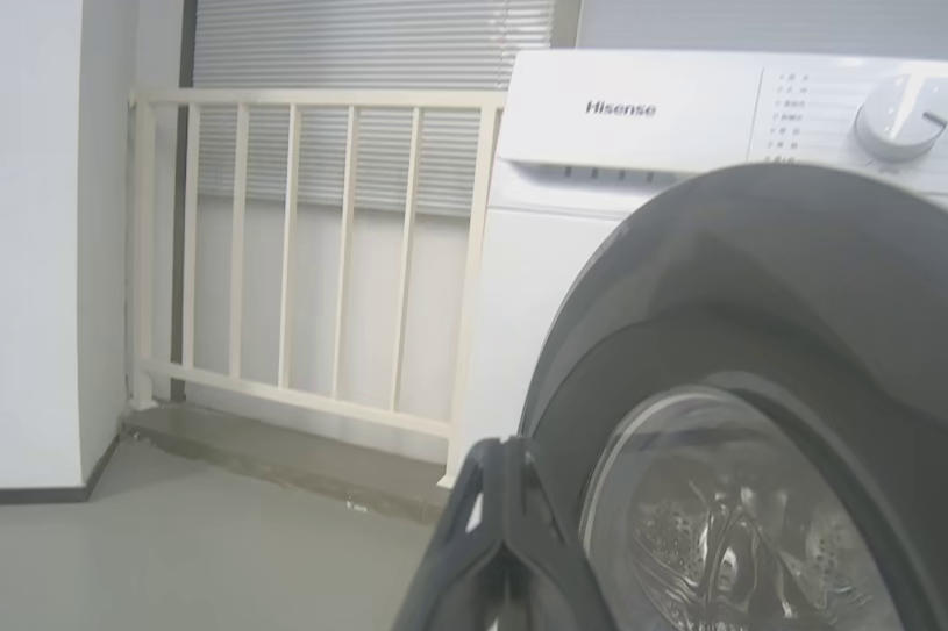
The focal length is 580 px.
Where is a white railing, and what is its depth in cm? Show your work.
Pixel: (358, 99)
Opposite edges: (315, 410), (318, 90)
Apparent span = sqrt((318 - 315)**2 + (410 - 90)**2) = 320 px
Actual span ~ 77.7 cm
Depth = focal length * actual span / apparent span = 580 * 77.7 / 320 = 140.8 cm
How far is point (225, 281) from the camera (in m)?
1.517
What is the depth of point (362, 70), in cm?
132.8
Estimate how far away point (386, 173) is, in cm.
133.3
